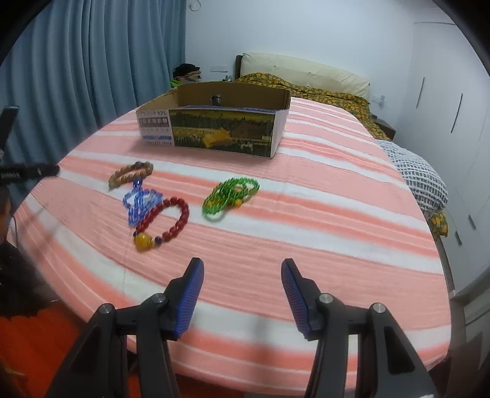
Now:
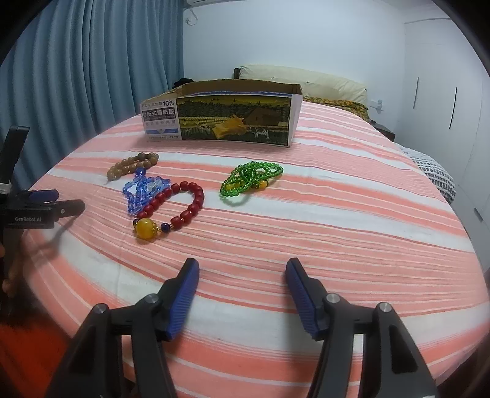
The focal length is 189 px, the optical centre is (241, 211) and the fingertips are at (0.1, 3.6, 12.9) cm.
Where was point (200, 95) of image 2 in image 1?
[190, 108]
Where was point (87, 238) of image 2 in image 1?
[96, 245]
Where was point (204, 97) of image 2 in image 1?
[194, 110]
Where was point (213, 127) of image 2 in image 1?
[202, 137]
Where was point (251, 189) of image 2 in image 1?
[227, 206]
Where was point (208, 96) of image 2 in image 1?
[198, 109]
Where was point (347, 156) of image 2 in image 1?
[326, 168]
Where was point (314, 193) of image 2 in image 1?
[282, 211]
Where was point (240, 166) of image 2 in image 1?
[221, 184]
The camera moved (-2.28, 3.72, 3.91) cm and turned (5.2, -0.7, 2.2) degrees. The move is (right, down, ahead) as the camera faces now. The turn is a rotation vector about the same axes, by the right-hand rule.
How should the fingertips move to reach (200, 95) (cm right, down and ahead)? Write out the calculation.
In image 1: (190, 108)
Lens distortion: too large to triangulate
Depth ≈ 24.3 cm
Right of the camera ≈ -6.2 cm
Down from the camera ≈ -17.6 cm
Offset = (right, down, depth) - fingertips = (-6.2, -17.6, 24.3) - (0.1, 3.6, 12.9) = (-6.3, -21.2, 11.4) cm
Between the fingers? no
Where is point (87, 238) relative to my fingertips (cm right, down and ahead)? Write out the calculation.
In image 1: (96, 245)
Lens distortion: too large to triangulate
Depth ≈ 13.6 cm
Right of the camera ≈ -15.0 cm
Down from the camera ≈ 2.6 cm
Offset = (right, down, depth) - fingertips = (-15.0, 2.6, 13.6) - (0.1, 3.6, 12.9) = (-15.1, -1.0, 0.7) cm
Between the fingers? no
